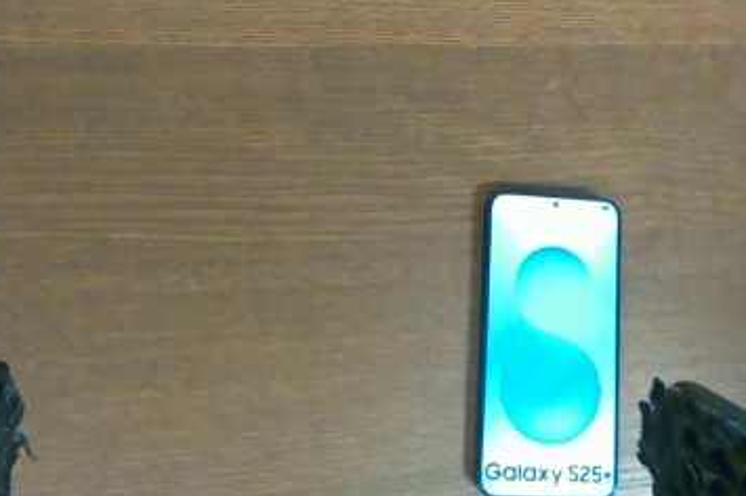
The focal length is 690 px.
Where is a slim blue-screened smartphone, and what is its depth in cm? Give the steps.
Pixel: (555, 232)
Opposite edges: (483, 344), (618, 347)
Apparent span = sqrt((618 - 483)^2 + (347 - 344)^2) = 135 px
Real span ≈ 7.5 cm
Distance from the camera = focal length * real span / apparent span = 690 * 7.5 / 135 = 38.3 cm
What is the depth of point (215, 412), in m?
0.34
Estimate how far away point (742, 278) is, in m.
0.39
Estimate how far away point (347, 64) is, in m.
0.38
